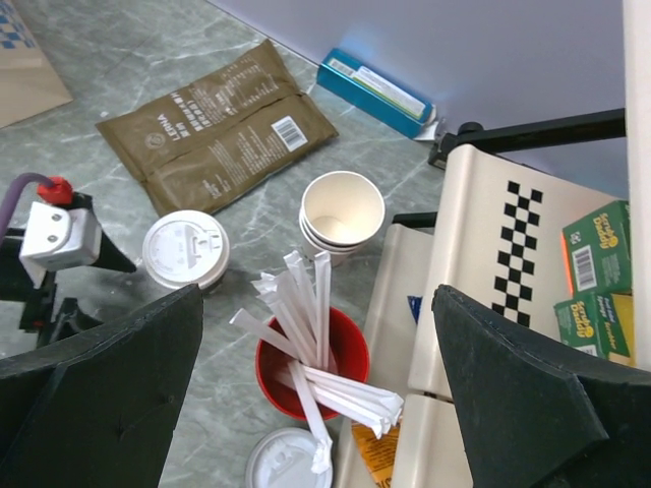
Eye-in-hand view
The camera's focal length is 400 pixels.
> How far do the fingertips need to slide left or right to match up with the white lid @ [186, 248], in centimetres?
14.9 centimetres left
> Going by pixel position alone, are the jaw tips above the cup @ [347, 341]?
yes
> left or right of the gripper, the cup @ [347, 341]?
right
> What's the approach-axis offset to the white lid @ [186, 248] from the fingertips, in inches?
7.0 inches
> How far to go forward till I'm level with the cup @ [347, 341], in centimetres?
10.7 centimetres
